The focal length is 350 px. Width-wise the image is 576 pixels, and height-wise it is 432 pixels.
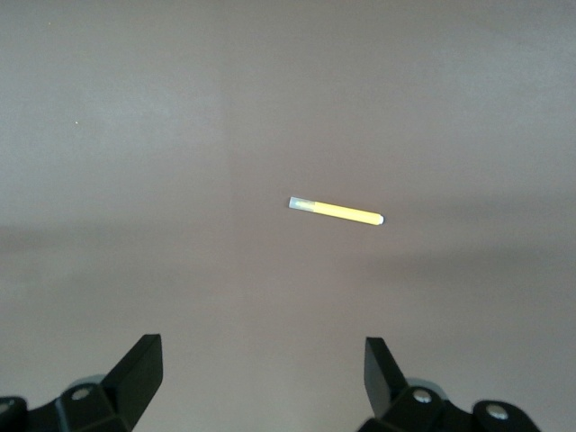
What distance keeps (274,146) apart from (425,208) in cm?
22.7

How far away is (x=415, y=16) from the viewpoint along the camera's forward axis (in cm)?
43.6

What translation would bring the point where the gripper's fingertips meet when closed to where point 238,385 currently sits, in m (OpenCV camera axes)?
(-0.075, 0.216, 0.404)

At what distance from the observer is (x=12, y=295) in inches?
22.21

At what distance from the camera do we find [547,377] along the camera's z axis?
52.4 centimetres

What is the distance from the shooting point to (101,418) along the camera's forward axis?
3.72 inches

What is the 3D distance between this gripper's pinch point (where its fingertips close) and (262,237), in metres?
0.350

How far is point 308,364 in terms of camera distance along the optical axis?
0.550 m

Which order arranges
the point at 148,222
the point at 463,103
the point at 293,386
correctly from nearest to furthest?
the point at 463,103 < the point at 148,222 < the point at 293,386

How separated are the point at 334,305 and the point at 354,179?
0.627ft

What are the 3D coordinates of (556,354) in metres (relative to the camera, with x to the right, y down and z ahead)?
(0.398, 0.204, 0.515)

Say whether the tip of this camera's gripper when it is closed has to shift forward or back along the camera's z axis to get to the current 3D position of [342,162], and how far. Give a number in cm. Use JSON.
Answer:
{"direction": "forward", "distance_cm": 31.6}

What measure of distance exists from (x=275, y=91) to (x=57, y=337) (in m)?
0.534

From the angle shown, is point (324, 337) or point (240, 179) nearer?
point (240, 179)

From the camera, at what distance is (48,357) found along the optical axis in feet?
1.917

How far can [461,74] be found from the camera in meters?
0.446

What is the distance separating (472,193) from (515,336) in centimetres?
22.9

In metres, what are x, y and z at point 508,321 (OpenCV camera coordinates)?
(0.322, 0.154, 0.510)

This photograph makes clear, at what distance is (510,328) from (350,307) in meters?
0.238

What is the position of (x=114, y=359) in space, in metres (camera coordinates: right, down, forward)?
(-0.293, 0.237, 0.576)

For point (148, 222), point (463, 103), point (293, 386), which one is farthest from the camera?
point (293, 386)

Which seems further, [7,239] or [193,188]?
[7,239]

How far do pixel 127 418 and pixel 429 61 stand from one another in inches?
19.11

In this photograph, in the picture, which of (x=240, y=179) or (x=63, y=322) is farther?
(x=63, y=322)

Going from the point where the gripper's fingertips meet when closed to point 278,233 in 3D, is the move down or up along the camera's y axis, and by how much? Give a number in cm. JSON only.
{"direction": "up", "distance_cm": 3.6}

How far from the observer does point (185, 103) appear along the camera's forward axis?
0.480 metres

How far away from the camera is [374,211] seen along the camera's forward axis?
19.31 inches
